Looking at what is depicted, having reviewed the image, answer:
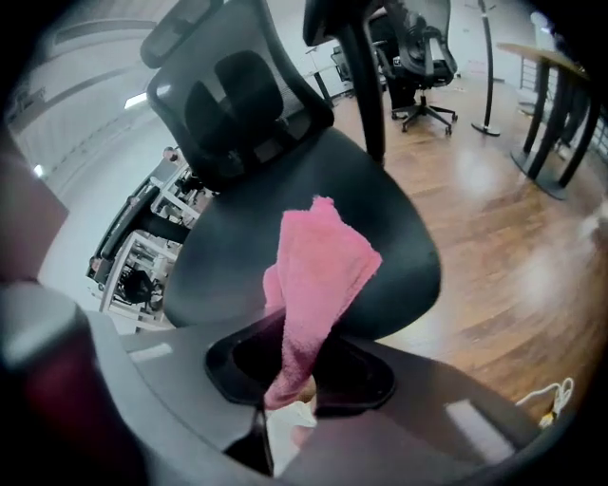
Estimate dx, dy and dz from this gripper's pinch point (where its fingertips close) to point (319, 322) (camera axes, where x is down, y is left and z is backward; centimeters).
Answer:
(-0.3, -1.6, 2.7)

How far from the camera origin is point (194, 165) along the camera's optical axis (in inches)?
14.66

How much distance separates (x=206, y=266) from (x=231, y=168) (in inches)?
13.25

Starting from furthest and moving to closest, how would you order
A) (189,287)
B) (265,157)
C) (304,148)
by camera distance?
(265,157) > (304,148) > (189,287)

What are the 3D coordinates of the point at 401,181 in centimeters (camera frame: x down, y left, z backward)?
(-33.3, -54.9, -69.4)

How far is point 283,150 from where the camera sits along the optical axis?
37.2 cm

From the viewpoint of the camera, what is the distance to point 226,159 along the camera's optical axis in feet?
1.236

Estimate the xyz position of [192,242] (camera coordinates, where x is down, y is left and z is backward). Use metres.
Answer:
(0.007, 0.288, -0.310)

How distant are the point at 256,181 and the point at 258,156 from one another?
0.138 m

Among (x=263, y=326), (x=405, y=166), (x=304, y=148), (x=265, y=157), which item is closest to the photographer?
(x=263, y=326)

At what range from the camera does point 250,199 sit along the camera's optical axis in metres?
0.267

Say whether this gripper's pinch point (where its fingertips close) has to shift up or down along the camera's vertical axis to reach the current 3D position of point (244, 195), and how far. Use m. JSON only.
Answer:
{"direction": "up", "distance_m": 0.155}

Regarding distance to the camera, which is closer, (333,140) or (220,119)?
(333,140)

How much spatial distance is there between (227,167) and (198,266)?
12.93 inches

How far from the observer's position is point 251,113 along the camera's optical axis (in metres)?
0.286

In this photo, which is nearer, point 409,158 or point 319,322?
point 319,322

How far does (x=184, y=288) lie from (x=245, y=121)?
0.423 meters

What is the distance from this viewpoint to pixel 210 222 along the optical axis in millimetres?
323

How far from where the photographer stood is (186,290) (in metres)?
0.209

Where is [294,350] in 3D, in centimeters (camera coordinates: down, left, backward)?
(7.3, 0.7, -8.1)

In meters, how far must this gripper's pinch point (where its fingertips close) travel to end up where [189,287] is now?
0.230

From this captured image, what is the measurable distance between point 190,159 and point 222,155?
0.124m

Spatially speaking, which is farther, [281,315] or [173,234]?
[173,234]

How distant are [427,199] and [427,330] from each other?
58.7cm

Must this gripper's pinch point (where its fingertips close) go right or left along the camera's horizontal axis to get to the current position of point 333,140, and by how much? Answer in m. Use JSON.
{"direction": "right", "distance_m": 0.060}

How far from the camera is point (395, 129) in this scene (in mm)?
952

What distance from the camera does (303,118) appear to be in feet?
1.014
